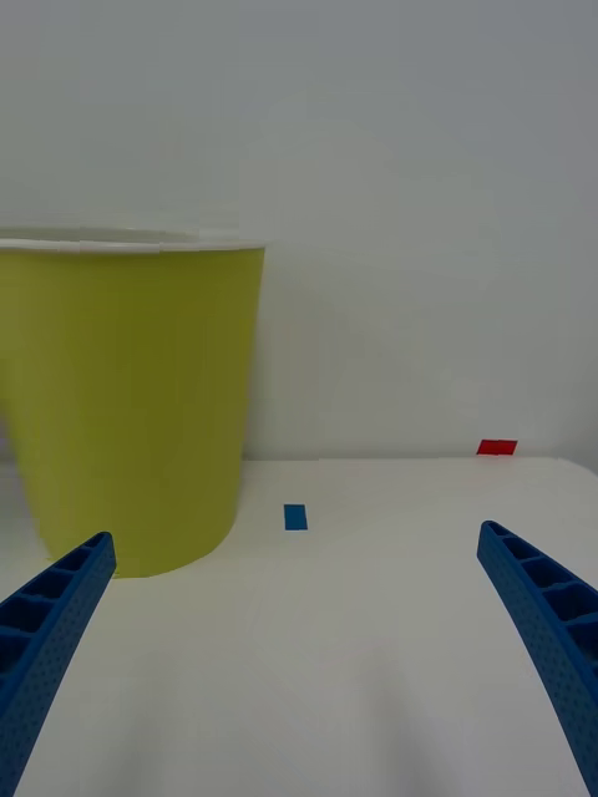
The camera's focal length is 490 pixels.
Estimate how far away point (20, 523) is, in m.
0.397
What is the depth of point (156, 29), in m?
0.370
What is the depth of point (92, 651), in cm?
28.7
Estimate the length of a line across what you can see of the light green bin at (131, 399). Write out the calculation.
True size ≈ 28.4 cm
Edges: (127, 577), (132, 231)
Size in the image = sqrt((132 - 127)^2 + (577 - 231)^2) = 346 px
